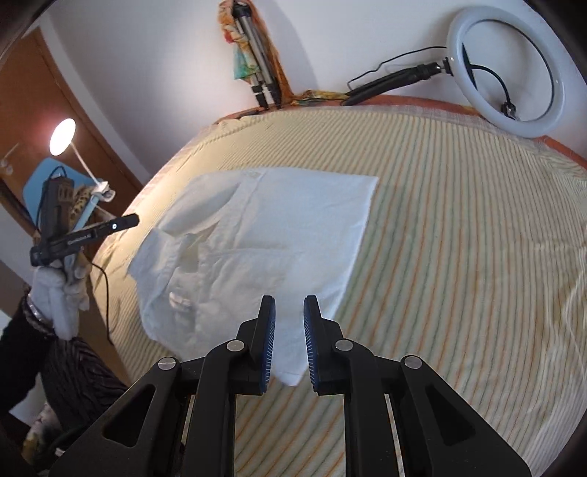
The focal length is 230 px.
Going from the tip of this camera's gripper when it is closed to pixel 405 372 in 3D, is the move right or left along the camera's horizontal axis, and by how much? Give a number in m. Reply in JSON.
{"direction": "right", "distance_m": 0.037}

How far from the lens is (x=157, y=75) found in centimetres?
58.5

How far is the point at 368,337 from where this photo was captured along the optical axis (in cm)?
13.9

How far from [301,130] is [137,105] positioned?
104.5 cm

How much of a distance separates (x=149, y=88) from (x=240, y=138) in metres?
0.706

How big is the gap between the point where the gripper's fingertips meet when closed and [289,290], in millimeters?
38

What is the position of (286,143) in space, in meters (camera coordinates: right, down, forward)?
(-0.002, -0.160, 0.346)

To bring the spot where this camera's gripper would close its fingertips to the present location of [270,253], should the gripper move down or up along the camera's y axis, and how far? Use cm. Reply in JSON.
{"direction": "up", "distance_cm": 2.6}

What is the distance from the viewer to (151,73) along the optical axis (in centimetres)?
58.7

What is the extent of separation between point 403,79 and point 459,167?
0.239m

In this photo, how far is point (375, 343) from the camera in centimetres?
13.4

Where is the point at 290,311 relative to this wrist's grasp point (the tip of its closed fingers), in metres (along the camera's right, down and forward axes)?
(0.000, 0.014, 0.029)

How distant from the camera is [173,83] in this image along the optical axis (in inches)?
23.77

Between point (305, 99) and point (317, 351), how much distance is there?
1.768 feet

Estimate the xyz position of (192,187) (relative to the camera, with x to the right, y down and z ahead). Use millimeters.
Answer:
(-135, -76, 293)

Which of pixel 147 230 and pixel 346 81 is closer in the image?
pixel 147 230

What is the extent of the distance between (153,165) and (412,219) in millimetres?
1645

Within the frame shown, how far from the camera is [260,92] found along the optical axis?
48.6 centimetres

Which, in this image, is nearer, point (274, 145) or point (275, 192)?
point (275, 192)

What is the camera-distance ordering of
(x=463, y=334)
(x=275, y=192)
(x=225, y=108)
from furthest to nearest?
(x=225, y=108), (x=275, y=192), (x=463, y=334)

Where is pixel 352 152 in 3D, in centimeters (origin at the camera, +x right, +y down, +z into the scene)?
(8.6, -11.7, 27.3)

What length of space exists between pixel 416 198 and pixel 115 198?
5.812 feet

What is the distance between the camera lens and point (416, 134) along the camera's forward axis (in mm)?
254

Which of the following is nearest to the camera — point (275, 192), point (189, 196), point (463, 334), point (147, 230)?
point (463, 334)

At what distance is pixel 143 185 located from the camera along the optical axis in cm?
151.4

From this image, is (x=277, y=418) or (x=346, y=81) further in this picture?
(x=346, y=81)

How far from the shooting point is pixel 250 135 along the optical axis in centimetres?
42.3
